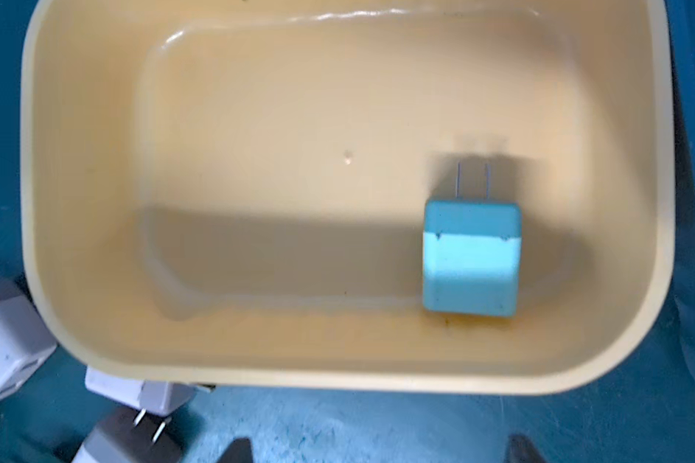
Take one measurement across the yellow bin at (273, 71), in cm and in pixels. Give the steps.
Real size ≈ 24.7 cm
Edge pixels: (21, 143), (672, 143)
Size in pixels = 672 − 21 = 651 px
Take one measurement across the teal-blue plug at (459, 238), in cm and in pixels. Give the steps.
Real size ≈ 4.0 cm
Edge pixels: (424, 236), (520, 243)
Size in pixels = √((520 − 424)² + (243 − 236)²) = 96 px
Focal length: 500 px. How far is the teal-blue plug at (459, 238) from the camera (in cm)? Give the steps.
Distance from the camera = focal length × real size / size in pixels = 500 × 4.0 / 96 = 20.8 cm
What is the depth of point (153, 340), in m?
0.215
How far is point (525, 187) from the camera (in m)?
0.231
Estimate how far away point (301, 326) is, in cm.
22.7
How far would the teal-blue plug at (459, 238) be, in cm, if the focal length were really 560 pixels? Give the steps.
Distance from the camera = focal length × real size / size in pixels = 560 × 4.0 / 96 = 23.3 cm
